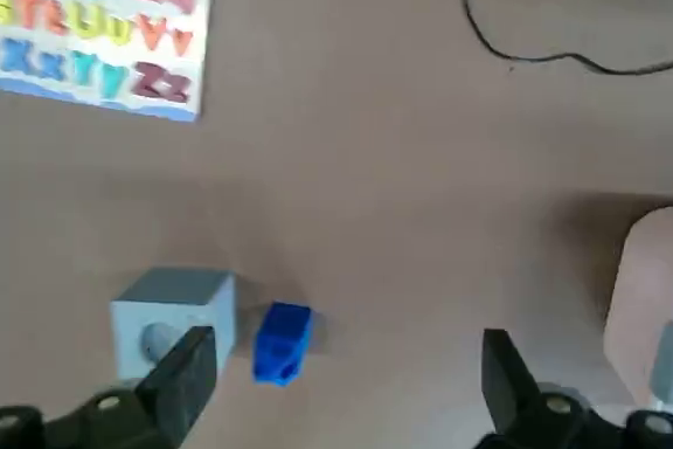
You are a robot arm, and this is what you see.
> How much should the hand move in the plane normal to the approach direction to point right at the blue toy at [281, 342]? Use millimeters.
left: 89; down: 136
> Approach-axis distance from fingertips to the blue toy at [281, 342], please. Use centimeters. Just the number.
27.1
